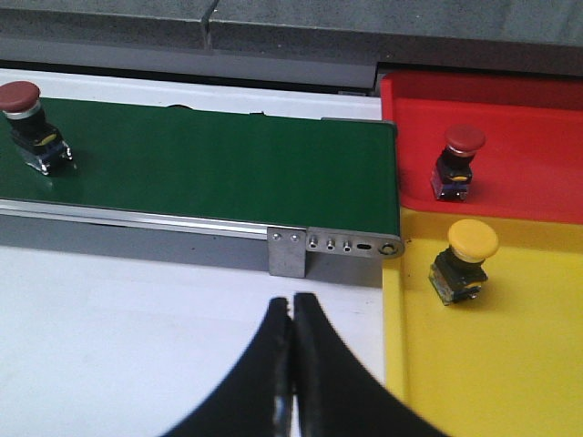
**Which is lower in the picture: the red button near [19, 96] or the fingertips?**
the fingertips

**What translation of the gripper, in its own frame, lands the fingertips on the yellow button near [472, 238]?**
0.137 m right, 0.074 m down, 0.221 m forward

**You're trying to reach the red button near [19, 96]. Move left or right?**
left

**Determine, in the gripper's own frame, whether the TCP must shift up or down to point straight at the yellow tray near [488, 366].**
down

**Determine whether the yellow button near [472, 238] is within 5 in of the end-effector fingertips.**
nope

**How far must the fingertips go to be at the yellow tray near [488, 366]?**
approx. 0.302 m

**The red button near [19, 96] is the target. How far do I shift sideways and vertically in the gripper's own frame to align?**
0.218 m left, 0.028 m up

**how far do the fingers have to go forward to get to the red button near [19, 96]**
approx. 0.267 m

